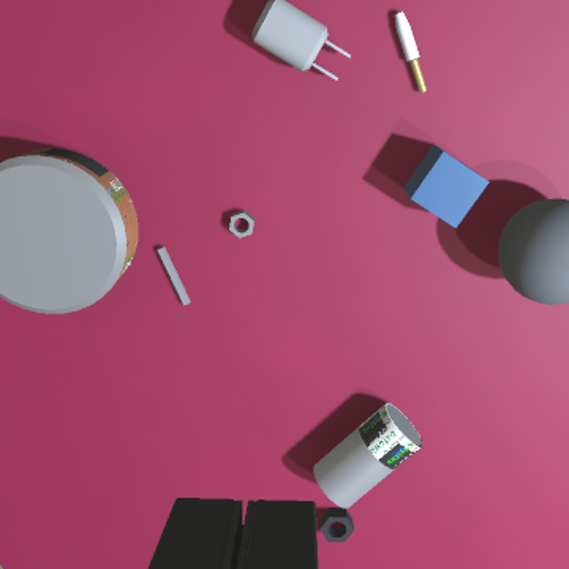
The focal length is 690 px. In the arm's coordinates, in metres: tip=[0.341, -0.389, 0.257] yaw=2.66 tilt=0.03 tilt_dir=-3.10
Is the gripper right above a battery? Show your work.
Battery: pixel (367, 455)
Where the gripper would land: (293, 179)
Gap right in the image ≈ 0.047 m
Gap up in the image ≈ -0.156 m
Image right, in the arm's axes = (cos(yaw), sin(yaw)) = (cos(2.66), sin(2.66)) = (-0.886, 0.463)
Image up, in the arm's axes = (-sin(yaw), cos(yaw)) = (-0.463, -0.886)
Move = gap right × image right + gap up × image up = 0.047 × (-0.886, 0.463) + (-0.156) × (-0.463, -0.886) = (0.031, 0.160) m
Goal = tip + move = (0.341, -0.389) + (0.031, 0.160) = (0.372, -0.229) m
Distance to move = √(0.031² + 0.160²) = 0.163 m
Lined up (within 0.02 m)? 0.163 ≥ 0.02, so no
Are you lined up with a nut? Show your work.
Nut: pixel (242, 231)
Where the gripper would land: (293, 179)
Gap right in the image ≈ -0.027 m
Gap up in the image ≈ -0.030 m
Image right, in the arm's axes = (cos(yaw), sin(yaw)) = (cos(2.66), sin(2.66)) = (-0.886, 0.463)
Image up, in the arm's axes = (-sin(yaw), cos(yaw)) = (-0.463, -0.886)
Move = gap right × image right + gap up × image up = -0.027 × (-0.886, 0.463) + (-0.030) × (-0.463, -0.886) = (0.038, 0.014) m
Goal = tip + move = (0.341, -0.389) + (0.038, 0.014) = (0.379, -0.375) m
Distance to move = √(0.038² + 0.014²) = 0.040 m
Lined up (within 0.02 m)? 0.040 ≥ 0.02, so no
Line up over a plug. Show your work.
Plug: pixel (291, 35)
Where the gripper would land: (293, 179)
Gap right in the image ≈ -0.001 m
Gap up in the image ≈ 0.074 m
Image right, in the arm's axes = (cos(yaw), sin(yaw)) = (cos(2.66), sin(2.66)) = (-0.886, 0.463)
Image up, in the arm's axes = (-sin(yaw), cos(yaw)) = (-0.463, -0.886)
Move = gap right × image right + gap up × image up = -0.001 × (-0.886, 0.463) + 0.074 × (-0.463, -0.886) = (-0.033, -0.066) m
Goal = tip + move = (0.341, -0.389) + (-0.033, -0.066) = (0.308, -0.455) m
Distance to move = √((-0.033)² + (-0.066)²) = 0.074 m
Already lined up (within 0.02 m)? 0.074 ≥ 0.02, so no
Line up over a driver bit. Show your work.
Driver bit: pixel (173, 275)
Where the gripper would land: (293, 179)
Gap right in the image ≈ -0.067 m
Gap up in the image ≈ -0.057 m
Image right, in the arm's axes = (cos(yaw), sin(yaw)) = (cos(2.66), sin(2.66)) = (-0.886, 0.463)
Image up, in the arm's axes = (-sin(yaw), cos(yaw)) = (-0.463, -0.886)
Move = gap right × image right + gap up × image up = -0.067 × (-0.886, 0.463) + (-0.057) × (-0.463, -0.886) = (0.086, 0.019) m
Goal = tip + move = (0.341, -0.389) + (0.086, 0.019) = (0.427, -0.370) m
Distance to move = √(0.086² + 0.019²) = 0.088 m
Already lined up (within 0.02 m)? 0.088 ≥ 0.02, so no
